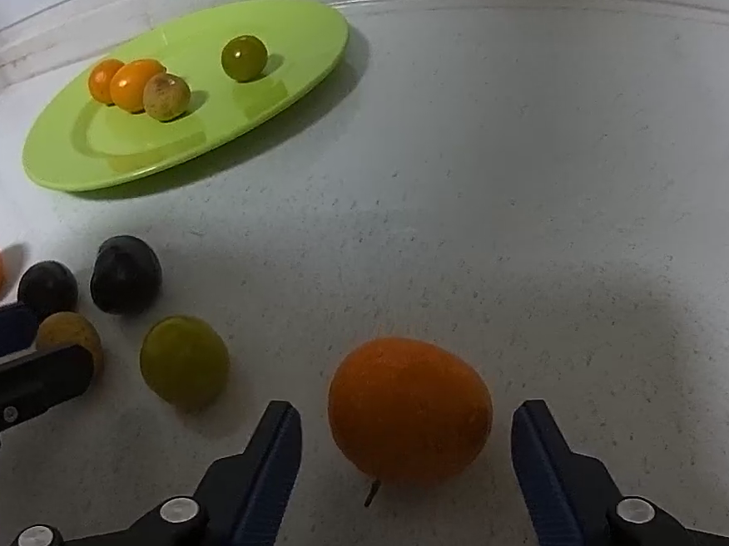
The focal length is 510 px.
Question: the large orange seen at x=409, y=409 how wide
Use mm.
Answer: I'd put it at 38 mm.

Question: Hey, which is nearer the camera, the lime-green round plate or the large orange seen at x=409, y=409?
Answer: Looks like the large orange.

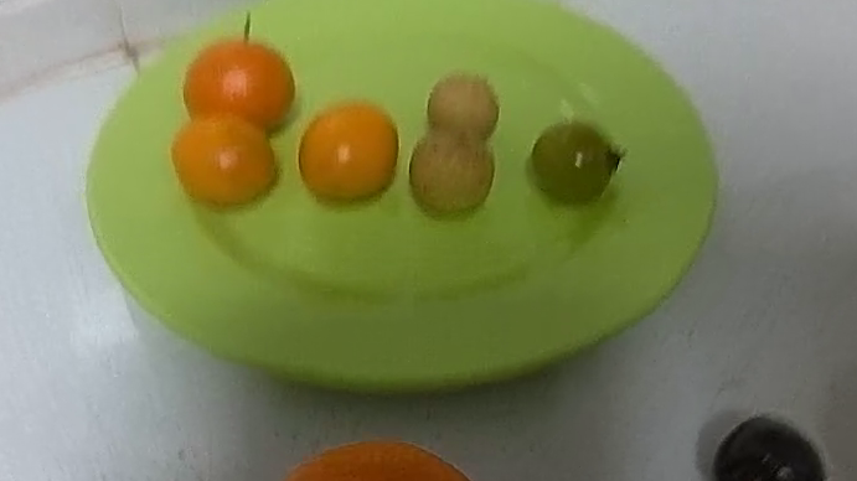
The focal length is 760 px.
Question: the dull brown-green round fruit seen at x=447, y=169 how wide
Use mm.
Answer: I'd put it at 26 mm.

